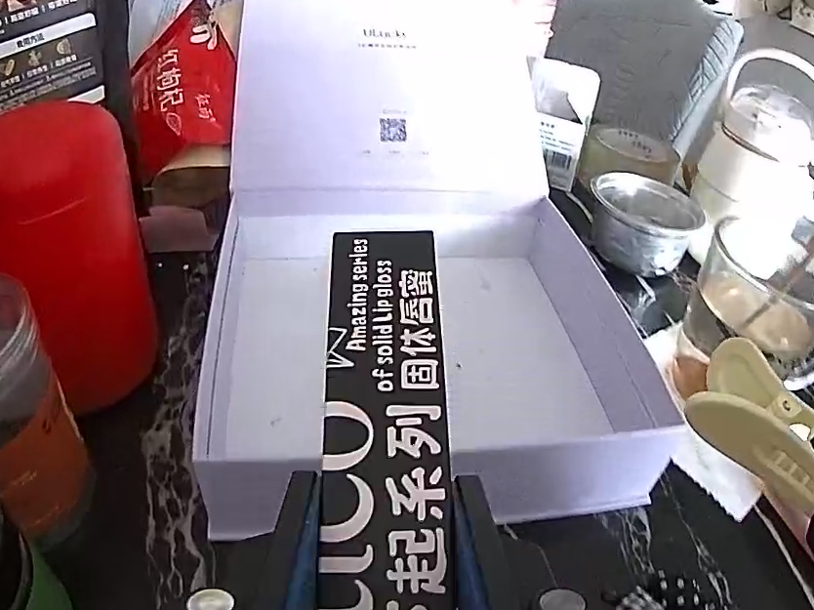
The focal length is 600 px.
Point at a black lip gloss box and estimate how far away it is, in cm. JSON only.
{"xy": [384, 566], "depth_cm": 10.2}
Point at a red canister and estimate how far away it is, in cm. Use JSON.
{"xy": [48, 169], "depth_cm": 22.6}
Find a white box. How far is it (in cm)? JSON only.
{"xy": [379, 15], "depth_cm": 42.6}
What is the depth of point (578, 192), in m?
0.550
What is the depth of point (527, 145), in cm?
41.9
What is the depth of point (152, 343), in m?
0.332
